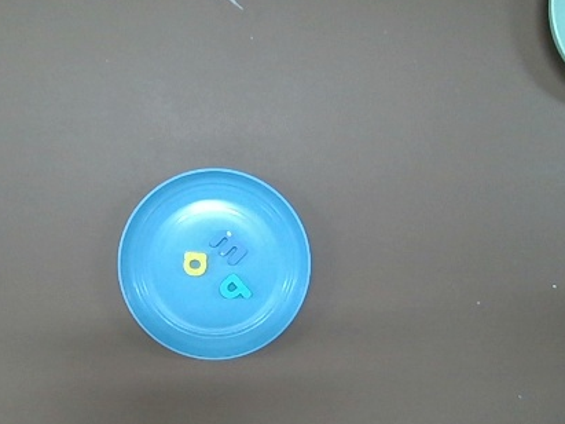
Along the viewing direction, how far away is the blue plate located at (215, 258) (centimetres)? 56.0 cm.
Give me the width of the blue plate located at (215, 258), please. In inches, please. 7.7 in.
